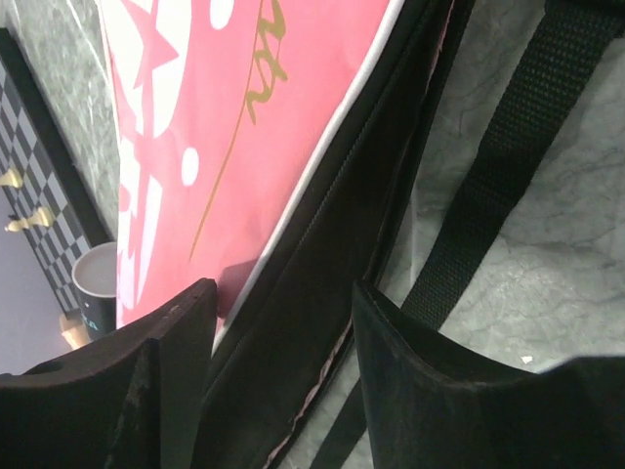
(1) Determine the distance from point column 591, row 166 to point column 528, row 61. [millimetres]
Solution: Roughly 35 millimetres in a straight line.
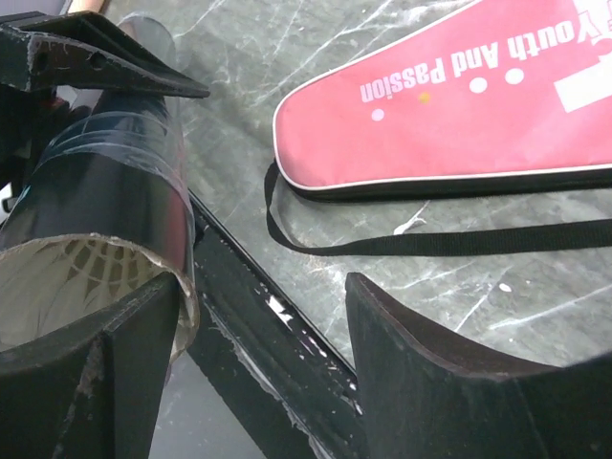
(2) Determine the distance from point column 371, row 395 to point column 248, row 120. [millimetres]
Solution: Roughly 360 millimetres in a straight line.
